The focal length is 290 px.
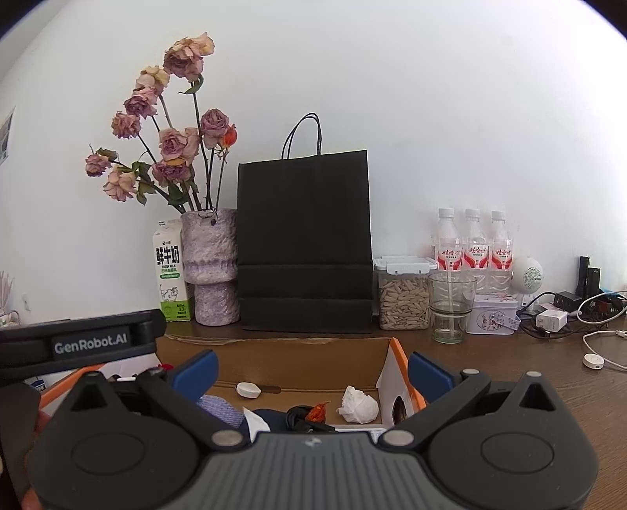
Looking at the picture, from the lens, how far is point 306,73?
21.43 inches

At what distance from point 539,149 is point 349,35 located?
0.527m

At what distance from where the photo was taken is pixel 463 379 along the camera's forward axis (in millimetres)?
85

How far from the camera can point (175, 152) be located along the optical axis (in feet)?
1.413

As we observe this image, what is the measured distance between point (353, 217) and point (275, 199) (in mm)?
150

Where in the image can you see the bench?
(581, 408)

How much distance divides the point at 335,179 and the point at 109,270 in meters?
0.750

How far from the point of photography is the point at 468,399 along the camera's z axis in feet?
0.224

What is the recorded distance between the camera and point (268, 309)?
0.552 m

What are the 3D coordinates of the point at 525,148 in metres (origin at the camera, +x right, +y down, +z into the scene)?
(0.492, -0.315, 0.491)

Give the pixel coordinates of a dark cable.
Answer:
(298, 420)

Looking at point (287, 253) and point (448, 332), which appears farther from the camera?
point (287, 253)

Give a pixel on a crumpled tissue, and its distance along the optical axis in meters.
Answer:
[359, 405], 0.274 meters

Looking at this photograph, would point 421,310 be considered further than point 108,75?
No

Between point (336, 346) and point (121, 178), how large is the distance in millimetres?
498

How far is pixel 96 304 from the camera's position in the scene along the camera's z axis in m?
0.799

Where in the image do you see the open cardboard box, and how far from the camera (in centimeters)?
[298,345], 33.0 centimeters

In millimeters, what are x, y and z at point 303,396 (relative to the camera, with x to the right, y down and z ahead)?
(-13, 135, 330)

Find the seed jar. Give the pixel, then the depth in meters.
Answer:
(404, 292), 0.507 meters

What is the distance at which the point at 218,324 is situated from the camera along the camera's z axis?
594mm

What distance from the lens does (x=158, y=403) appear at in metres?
0.065

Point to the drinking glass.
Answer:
(451,308)
